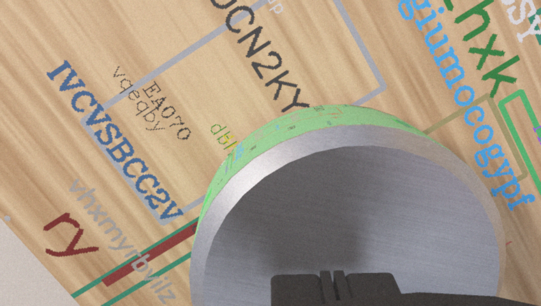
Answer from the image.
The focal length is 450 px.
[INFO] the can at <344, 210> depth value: 11 cm.
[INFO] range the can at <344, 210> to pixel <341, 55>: 5 cm.
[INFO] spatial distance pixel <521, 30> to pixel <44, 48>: 14 cm.
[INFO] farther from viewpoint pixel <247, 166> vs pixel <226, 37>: Pixel <226, 37>.
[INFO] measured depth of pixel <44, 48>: 13 cm.
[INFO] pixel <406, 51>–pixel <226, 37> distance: 5 cm.
